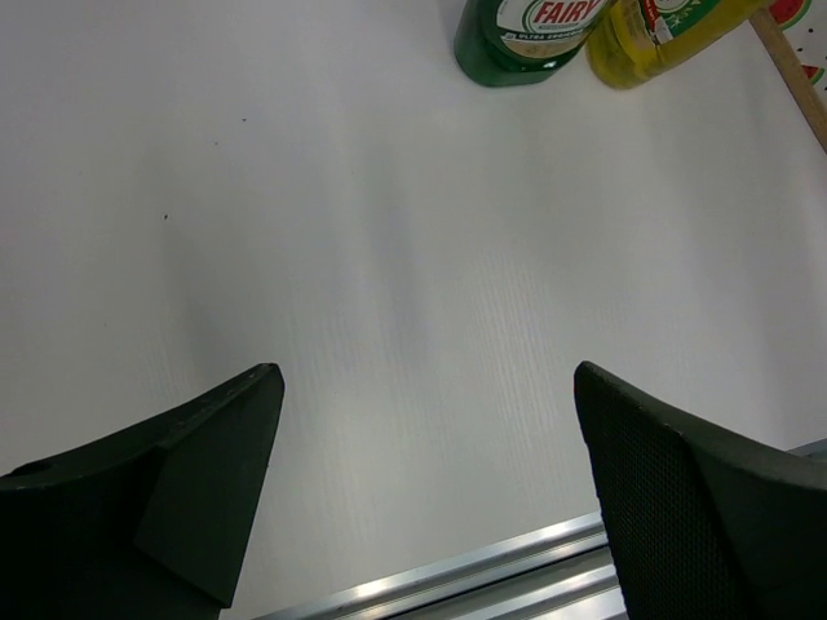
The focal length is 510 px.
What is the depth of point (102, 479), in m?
0.073
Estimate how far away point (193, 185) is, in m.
0.313
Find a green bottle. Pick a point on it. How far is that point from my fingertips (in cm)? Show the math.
Where the fingertips would meet: pixel (423, 376), depth ≈ 14.9 cm
Green bottle: pixel (512, 41), depth ≈ 30.2 cm
Ahead = object depth − fingertip depth = 30.2 − 14.9 = 15.3 cm
Right of the fingertips ≈ 5.5 cm
Down from the fingertips ≈ -18.1 cm
Distance = √(ahead² + right² + down²) = √(15.3² + 5.5² + (-18.1)²) = 24.3 cm
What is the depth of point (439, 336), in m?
0.347
